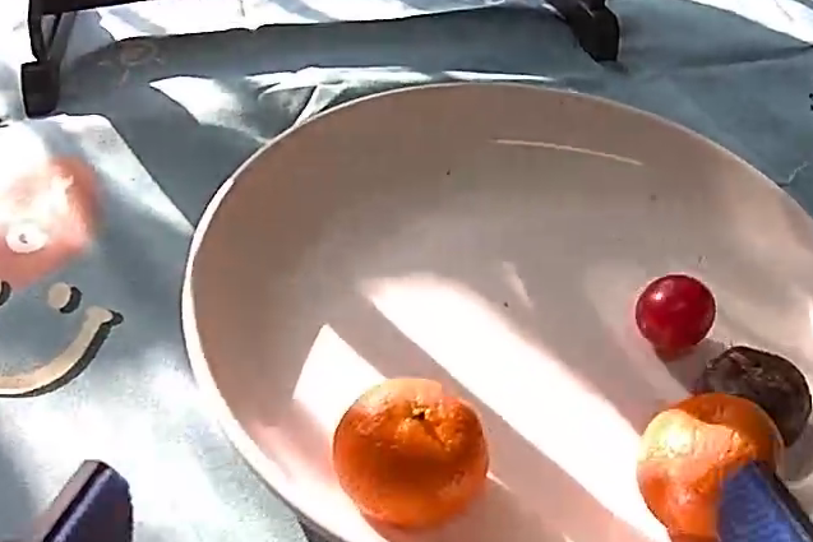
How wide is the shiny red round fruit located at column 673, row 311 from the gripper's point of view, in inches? 1.1 inches.
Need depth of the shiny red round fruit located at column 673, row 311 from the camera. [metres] 0.273 metres.
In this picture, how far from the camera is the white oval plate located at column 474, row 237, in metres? 0.328 metres.
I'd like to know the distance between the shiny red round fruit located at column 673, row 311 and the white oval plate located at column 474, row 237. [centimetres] 9.2 centimetres.
